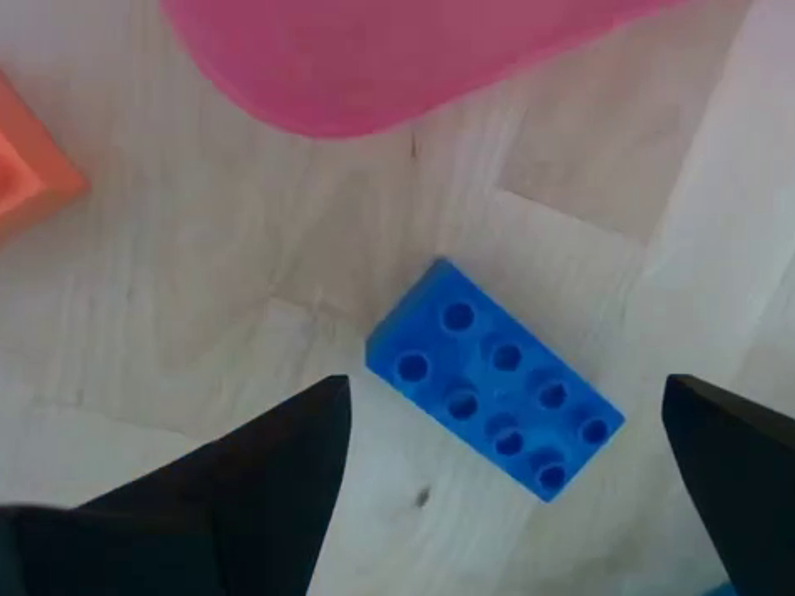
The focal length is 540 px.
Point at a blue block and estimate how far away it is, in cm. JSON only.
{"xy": [493, 401], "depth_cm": 12.8}
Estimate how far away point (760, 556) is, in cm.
7.8
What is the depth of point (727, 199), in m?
0.15
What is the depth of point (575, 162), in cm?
14.4
